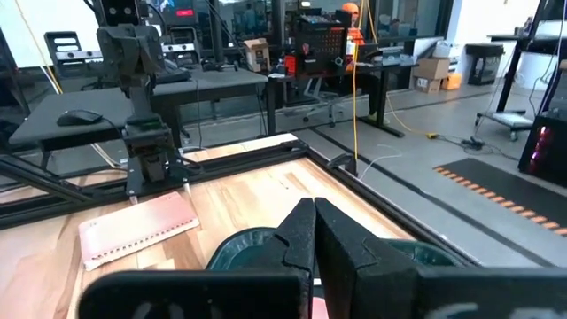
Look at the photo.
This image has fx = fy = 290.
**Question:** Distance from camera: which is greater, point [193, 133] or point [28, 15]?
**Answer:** Point [193, 133].

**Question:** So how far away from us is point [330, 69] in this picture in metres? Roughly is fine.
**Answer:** ~2.4 m.

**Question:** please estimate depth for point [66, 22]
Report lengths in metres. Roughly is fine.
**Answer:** ~2.3 m.

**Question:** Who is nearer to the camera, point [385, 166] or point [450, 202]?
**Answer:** Point [450, 202].

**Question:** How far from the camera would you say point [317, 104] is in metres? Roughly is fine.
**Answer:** ~3.9 m.

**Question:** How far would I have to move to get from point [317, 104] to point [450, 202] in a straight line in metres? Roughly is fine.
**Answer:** ~2.2 m.

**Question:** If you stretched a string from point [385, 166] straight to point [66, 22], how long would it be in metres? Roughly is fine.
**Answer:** ~2.9 m.

